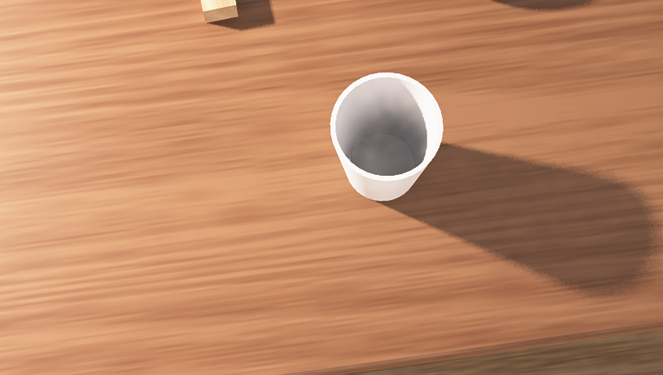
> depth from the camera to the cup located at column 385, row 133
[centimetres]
117.6 cm
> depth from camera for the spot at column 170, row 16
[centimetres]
120.1 cm
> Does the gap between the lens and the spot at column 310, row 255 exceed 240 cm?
Nope
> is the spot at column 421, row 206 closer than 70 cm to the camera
Nope
